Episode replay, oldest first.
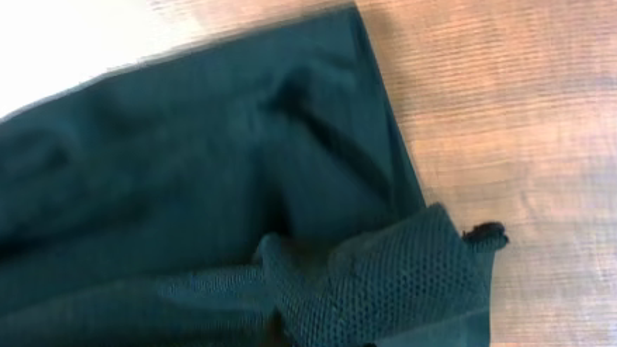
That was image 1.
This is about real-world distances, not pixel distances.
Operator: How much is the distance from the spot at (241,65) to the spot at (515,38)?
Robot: 4.1 inches
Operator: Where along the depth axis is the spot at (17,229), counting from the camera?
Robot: 7.9 inches
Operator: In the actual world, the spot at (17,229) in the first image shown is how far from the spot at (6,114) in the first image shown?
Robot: 2.1 inches
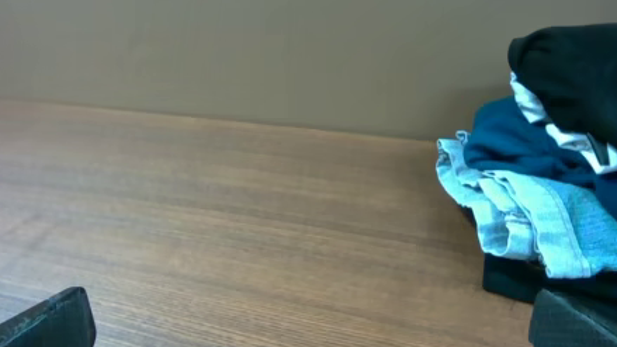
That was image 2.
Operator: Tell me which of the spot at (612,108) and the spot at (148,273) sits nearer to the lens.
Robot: the spot at (612,108)
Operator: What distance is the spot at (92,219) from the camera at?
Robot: 18.3 inches
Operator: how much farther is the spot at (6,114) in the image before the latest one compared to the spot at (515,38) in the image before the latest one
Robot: 1.9 inches
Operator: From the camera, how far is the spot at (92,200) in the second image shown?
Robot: 19.6 inches
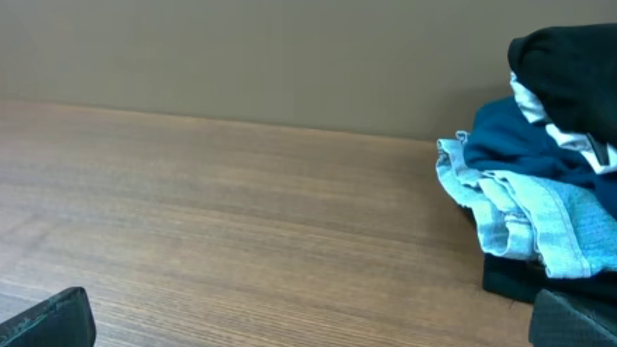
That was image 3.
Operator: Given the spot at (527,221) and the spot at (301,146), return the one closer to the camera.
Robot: the spot at (527,221)
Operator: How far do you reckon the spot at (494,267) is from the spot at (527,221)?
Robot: 1.8 inches
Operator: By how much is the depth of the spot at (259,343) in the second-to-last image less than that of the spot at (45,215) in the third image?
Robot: 5.8 inches
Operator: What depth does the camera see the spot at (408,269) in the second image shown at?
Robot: 15.4 inches
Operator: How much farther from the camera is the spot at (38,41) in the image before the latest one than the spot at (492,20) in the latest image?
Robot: 7.8 inches
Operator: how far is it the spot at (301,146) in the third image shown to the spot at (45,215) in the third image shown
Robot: 11.8 inches
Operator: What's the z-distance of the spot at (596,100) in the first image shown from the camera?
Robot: 6.2 inches
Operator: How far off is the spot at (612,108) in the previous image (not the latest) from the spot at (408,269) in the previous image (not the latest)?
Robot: 8.0 inches
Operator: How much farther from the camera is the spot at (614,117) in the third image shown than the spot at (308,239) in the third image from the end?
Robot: 6.4 inches
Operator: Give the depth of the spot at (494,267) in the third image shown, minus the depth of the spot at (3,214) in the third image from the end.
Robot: 6.4 inches
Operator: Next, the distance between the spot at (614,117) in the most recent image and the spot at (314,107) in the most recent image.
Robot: 15.1 inches
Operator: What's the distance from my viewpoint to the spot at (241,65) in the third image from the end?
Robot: 6.9 inches
